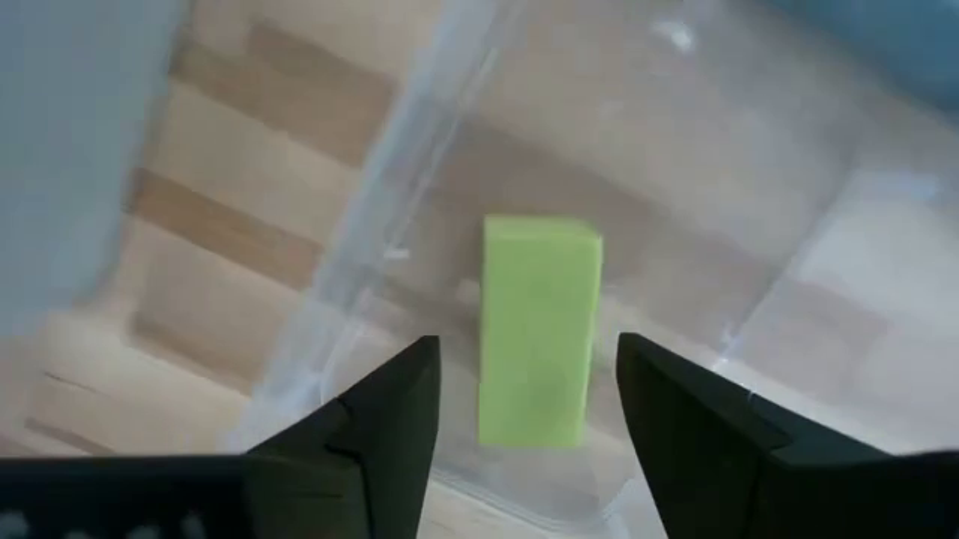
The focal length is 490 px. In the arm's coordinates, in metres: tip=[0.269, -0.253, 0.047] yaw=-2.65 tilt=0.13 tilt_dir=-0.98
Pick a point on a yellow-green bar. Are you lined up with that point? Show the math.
Yellow-green bar: pixel (538, 330)
Going straight down, the gripper lands at: (530, 325)
Error right in the picture ≈ 0.003 m
Error up in the picture ≈ -0.001 m
Picture right, in the arm's axes = (cos(yaw), sin(yaw)) = (cos(-2.65), sin(-2.65)) = (-0.882, -0.472)
Picture up, in the arm's axes = (-sin(yaw), cos(yaw)) = (0.472, -0.882)
Move = error right · picture right + error up · picture up = 0.003 · (-0.882, -0.472) + (-0.001) · (0.472, -0.882) = (-0.003, -0.001) m
Goal = tip + move = (0.269, -0.253) + (-0.003, -0.001) = (0.266, -0.254) m
Length of the move = √((-0.003)² + (-0.001)²) = 0.003 m
Lined up (within 0.02 m)? 0.003 < 0.02, so yes
